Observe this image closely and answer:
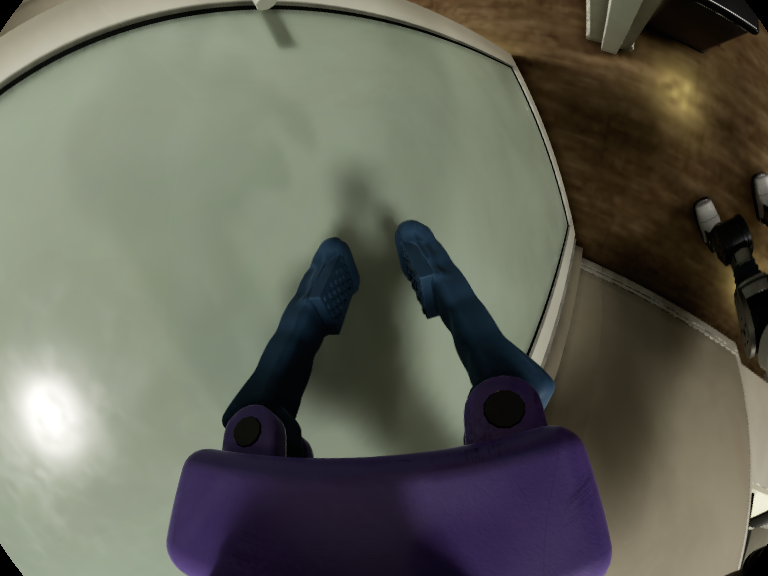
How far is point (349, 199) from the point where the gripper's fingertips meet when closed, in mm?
119

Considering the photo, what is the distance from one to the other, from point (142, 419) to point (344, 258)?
16.6cm

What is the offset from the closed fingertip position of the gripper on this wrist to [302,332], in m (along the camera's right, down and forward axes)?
(-0.025, 0.032, -0.039)

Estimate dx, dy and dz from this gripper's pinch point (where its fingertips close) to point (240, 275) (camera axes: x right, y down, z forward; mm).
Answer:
(-93, 8, 35)

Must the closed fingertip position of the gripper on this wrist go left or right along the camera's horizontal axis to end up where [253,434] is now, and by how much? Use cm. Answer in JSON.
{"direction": "left", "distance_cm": 3.0}

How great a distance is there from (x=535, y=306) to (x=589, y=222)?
734 mm

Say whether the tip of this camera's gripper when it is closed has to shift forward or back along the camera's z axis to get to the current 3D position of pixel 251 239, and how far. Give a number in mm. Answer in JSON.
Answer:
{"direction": "forward", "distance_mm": 41}

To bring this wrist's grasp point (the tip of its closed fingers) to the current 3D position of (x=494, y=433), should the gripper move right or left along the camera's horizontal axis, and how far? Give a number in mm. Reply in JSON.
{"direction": "right", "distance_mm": 26}

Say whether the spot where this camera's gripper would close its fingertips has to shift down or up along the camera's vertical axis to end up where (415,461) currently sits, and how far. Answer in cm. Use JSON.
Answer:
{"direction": "down", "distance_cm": 4.5}

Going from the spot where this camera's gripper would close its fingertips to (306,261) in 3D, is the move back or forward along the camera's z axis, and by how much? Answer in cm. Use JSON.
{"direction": "forward", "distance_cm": 6.9}

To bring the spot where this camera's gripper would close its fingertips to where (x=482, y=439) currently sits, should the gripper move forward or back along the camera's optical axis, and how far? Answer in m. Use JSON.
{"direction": "back", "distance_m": 0.086}

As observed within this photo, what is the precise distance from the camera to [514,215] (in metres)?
0.49

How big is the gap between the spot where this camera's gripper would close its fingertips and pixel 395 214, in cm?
14.7

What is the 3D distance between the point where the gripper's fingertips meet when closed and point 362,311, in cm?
11.0

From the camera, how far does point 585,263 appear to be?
1.00 m

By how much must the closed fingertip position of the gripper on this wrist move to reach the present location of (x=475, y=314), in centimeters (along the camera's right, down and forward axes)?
(3.1, 2.4, -5.6)

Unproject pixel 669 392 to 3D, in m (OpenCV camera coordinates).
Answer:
(0.932, 0.341, 0.514)

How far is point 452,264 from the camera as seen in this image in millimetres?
101

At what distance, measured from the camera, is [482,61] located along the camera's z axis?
51.2 centimetres

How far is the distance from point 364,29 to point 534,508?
435 mm
